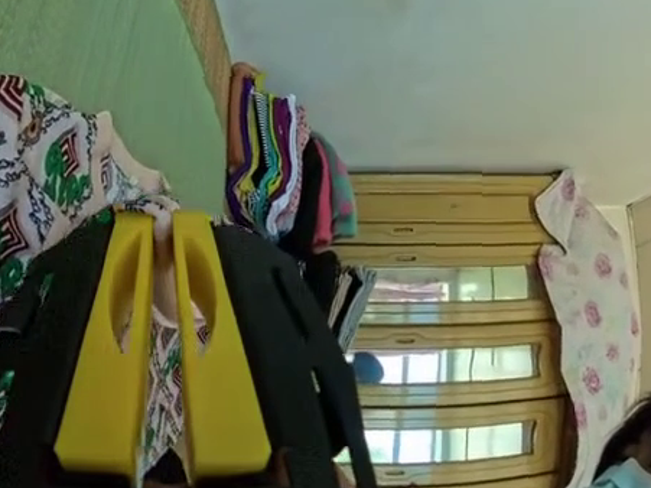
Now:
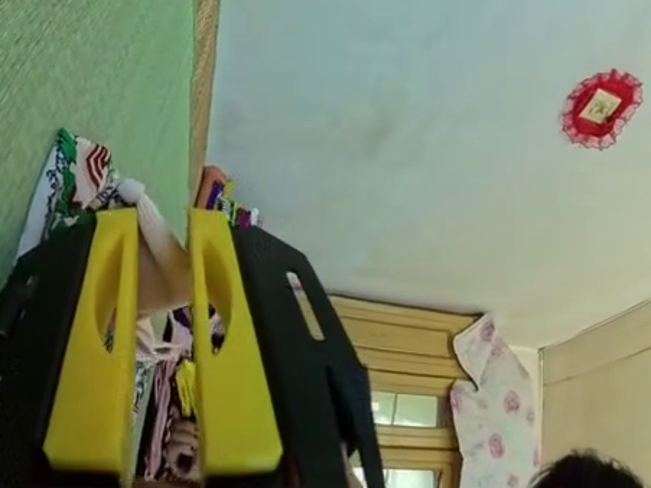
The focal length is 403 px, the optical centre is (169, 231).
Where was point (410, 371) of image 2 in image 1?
[493, 242]
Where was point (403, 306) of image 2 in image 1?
[475, 173]
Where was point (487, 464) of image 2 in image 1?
[585, 333]
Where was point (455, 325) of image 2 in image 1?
[534, 187]
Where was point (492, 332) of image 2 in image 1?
[574, 191]
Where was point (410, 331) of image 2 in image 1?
[486, 199]
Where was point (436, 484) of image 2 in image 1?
[536, 359]
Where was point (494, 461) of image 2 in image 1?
[592, 330]
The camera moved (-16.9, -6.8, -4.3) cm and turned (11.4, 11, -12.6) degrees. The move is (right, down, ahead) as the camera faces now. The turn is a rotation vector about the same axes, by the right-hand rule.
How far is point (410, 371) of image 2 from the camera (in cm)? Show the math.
In image 1: (493, 242)
Lens distortion: too large to triangulate
Depth: about 343.4 cm
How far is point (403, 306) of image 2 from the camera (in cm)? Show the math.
In image 1: (475, 173)
Lens distortion: too large to triangulate
Depth: about 374.7 cm
